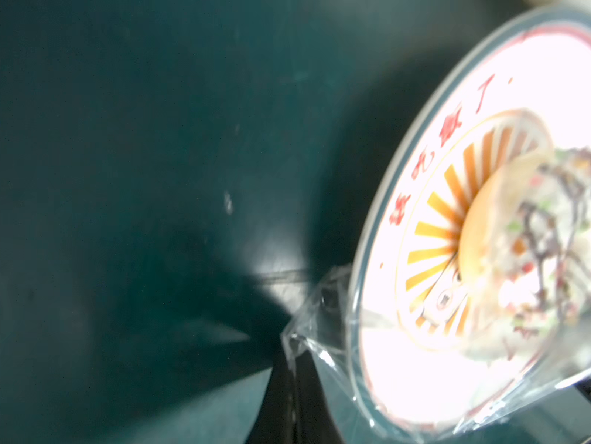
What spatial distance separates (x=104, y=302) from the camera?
6.7cm

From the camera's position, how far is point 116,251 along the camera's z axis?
65 mm

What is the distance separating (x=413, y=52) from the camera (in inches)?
3.27

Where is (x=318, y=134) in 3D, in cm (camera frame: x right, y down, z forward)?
(0.7, -2.6, 7.8)

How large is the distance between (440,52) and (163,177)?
0.330ft

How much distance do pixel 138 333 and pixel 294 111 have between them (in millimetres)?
77

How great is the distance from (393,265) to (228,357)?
2.69 inches

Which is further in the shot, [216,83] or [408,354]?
[408,354]

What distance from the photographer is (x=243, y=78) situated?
0.066 meters

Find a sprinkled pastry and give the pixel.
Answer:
(556, 246)

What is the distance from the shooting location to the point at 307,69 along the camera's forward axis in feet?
0.233

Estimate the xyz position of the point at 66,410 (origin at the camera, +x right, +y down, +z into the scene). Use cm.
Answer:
(-6.6, 5.0, 7.1)

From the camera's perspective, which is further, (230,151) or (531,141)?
(531,141)

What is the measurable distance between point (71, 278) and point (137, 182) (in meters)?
0.029

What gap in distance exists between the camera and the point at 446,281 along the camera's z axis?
4.56 inches

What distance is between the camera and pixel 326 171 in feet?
0.271

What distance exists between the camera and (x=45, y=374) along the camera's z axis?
0.219 ft

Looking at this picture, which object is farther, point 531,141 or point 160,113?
point 531,141
